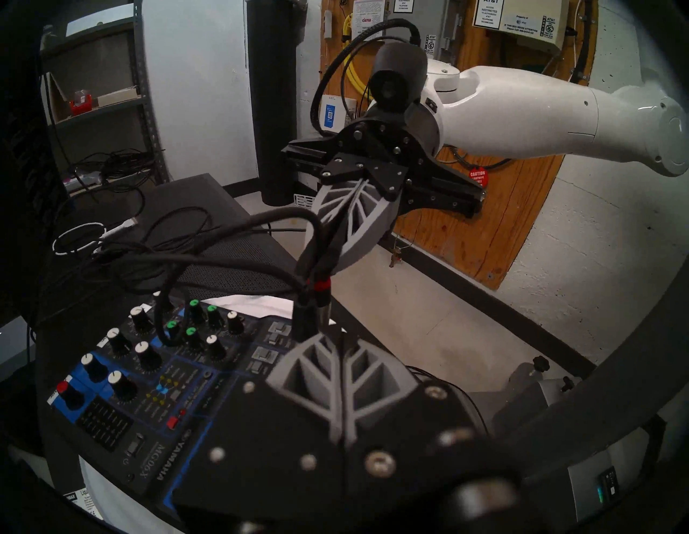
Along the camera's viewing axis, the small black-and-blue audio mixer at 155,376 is 158 mm out.
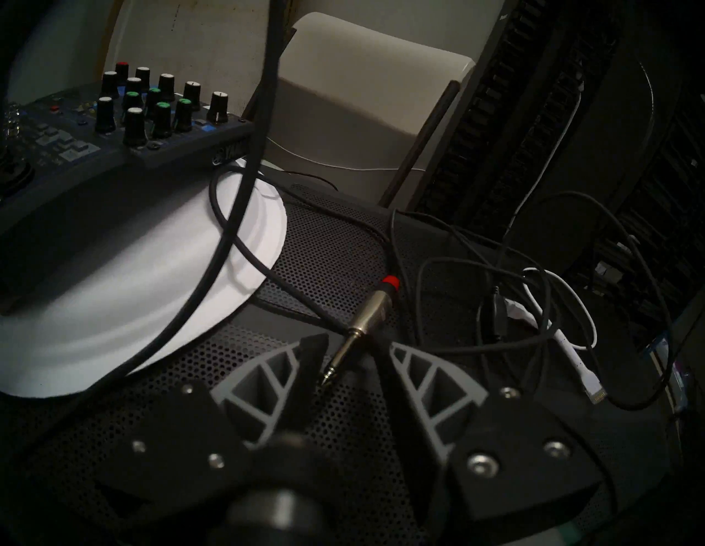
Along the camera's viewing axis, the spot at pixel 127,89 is 132 mm out.
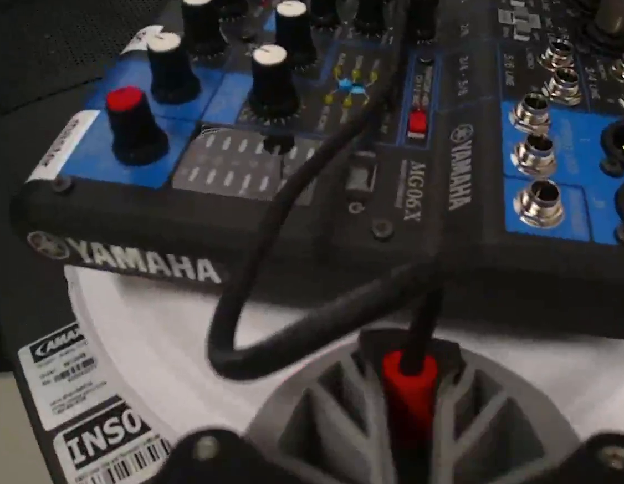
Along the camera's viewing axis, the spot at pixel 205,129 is 157 mm out.
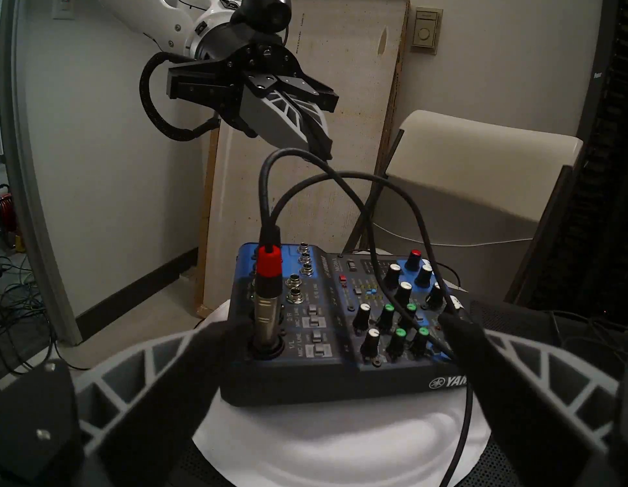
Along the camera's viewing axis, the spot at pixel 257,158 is 1118 mm out.
